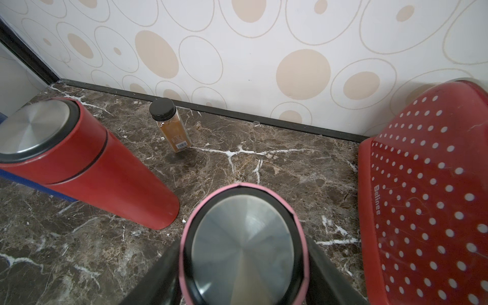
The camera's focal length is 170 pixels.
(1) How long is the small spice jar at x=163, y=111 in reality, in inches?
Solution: 4.2 in
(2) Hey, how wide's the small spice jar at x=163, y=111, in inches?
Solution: 1.6 in
